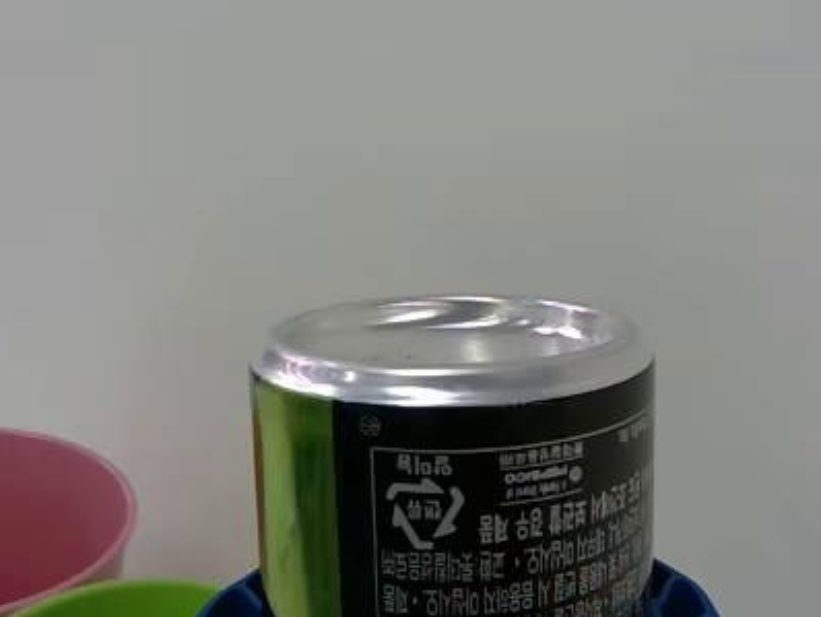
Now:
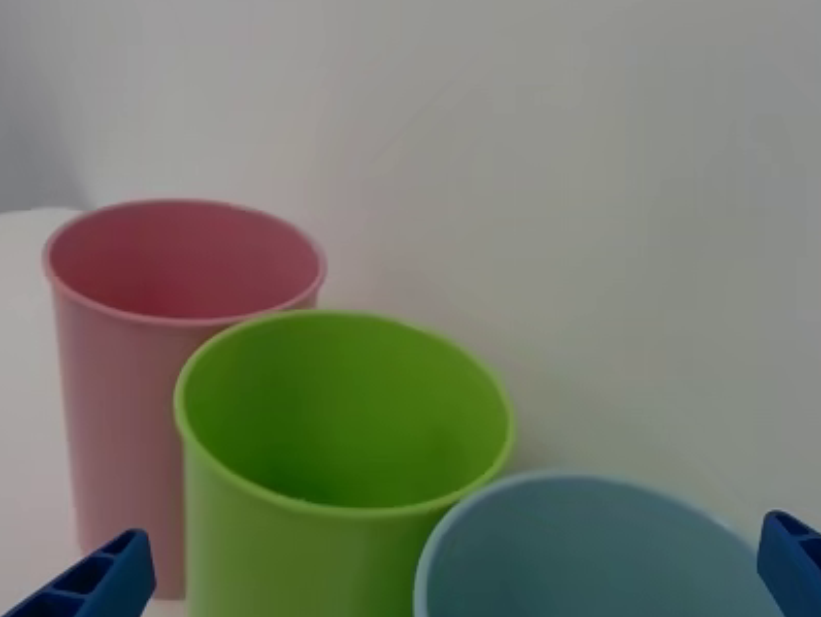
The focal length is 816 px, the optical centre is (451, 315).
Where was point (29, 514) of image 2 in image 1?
out of view
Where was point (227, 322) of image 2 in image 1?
[4, 612]
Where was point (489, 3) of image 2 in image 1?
[333, 215]
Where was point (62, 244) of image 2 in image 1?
out of view
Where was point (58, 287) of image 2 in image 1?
out of view
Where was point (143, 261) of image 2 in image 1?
out of view
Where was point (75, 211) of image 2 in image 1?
out of view
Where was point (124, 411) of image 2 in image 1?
out of view
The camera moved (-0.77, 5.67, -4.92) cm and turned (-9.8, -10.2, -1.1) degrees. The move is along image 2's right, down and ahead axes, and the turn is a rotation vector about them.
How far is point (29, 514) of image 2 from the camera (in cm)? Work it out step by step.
In image 1: out of view, so can't triangulate
Estimated depth: about 57.8 cm
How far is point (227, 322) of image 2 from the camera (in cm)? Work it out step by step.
In image 1: (4, 612)
Lens distortion: small
Without the rotation = (4, 612) rotated by (9.8, 10.2, 1.1) degrees = (189, 440)
Parallax in y = 440 - 322 = 118 px
Pixels from centre = 440 - 315 = 125 px
Depth = (focal length * move down - pixels from centre * move ahead) / parallax = (816 * 5.67 - 125 * (-4.92)) / 118 = (4626.72 - (-615)) / 118 = 5241.72 / 118 = 44.4 cm
